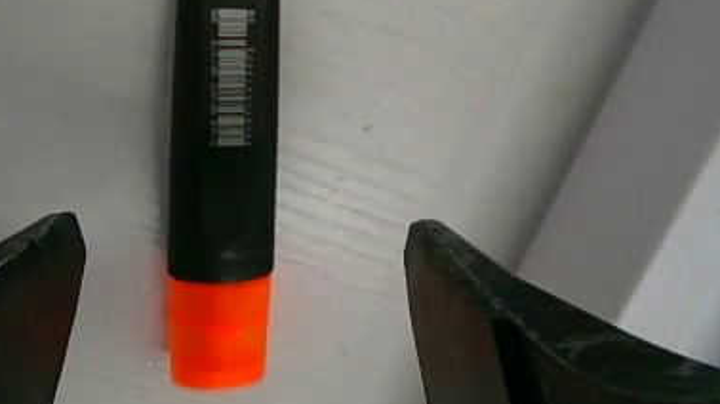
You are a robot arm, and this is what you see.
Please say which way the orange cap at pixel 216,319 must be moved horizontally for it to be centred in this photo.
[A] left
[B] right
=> B
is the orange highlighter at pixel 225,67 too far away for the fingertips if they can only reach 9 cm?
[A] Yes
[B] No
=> B
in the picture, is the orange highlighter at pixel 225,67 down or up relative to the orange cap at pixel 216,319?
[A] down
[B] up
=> B
